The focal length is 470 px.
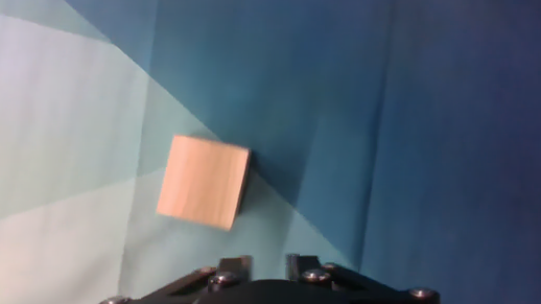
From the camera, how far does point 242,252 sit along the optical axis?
0.41 meters

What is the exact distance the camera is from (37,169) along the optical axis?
411 millimetres

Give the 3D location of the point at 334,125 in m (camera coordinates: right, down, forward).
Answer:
(0.056, -0.023, 0.408)

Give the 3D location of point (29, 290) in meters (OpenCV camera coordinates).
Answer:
(-0.205, 0.118, 0.413)

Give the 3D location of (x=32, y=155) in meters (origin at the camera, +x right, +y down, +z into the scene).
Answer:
(-0.204, 0.002, 0.411)

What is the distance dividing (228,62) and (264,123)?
6.2 centimetres

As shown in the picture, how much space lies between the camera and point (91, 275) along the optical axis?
0.41 m

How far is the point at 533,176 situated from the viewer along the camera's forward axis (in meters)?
0.41

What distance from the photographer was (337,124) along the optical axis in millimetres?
408

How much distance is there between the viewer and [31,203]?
411 millimetres

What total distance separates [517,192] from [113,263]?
35.3 centimetres

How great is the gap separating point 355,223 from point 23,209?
0.936 feet

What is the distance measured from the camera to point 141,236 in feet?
1.35

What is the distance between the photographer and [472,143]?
1.337 ft

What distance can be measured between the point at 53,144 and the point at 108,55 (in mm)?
89

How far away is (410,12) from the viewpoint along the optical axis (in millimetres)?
406

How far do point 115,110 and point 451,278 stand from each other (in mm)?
324

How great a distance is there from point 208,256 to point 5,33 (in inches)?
10.22
